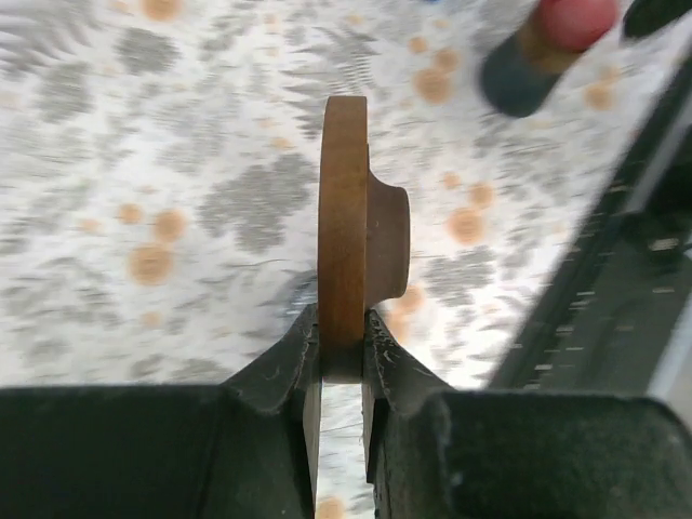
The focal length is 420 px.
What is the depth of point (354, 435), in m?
0.40
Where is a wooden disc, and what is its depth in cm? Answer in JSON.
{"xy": [363, 224], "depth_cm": 10.9}
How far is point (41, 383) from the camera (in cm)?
36.5
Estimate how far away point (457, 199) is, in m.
0.47
